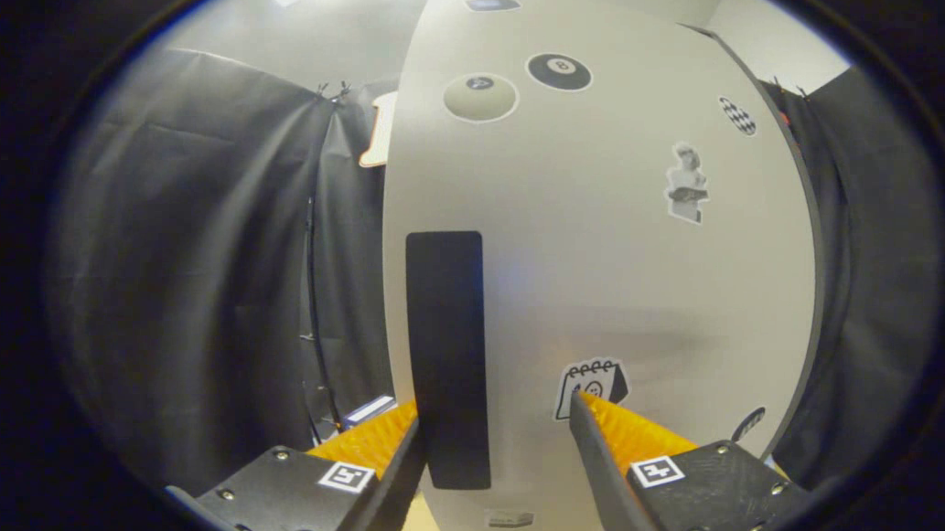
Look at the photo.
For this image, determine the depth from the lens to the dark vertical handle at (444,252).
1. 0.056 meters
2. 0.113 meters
2
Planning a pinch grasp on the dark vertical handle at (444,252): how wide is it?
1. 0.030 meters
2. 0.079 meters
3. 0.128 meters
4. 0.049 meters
1
